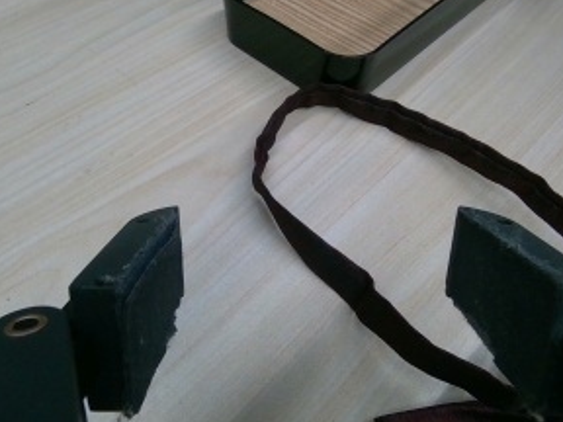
How long would a straight line from point (290, 331) to point (192, 268) be? Answer in cm. Digits only.
4.5

what is distance of point (282, 395) to the camera
Answer in cm. Digits only.
14.4

Out of point (200, 292) and point (214, 84), which is closer in?
point (200, 292)

hey which is further back, point (356, 325) or point (110, 264)
point (356, 325)

Give me the depth of point (192, 268). Answer in cm. Digits only.
16.8

What's the spatial distance between point (356, 325) and point (282, 395)? Answer in cm. Digits only.
3.7

What's the range from the camera to point (290, 331)? Answer in cm. Digits only.
15.6

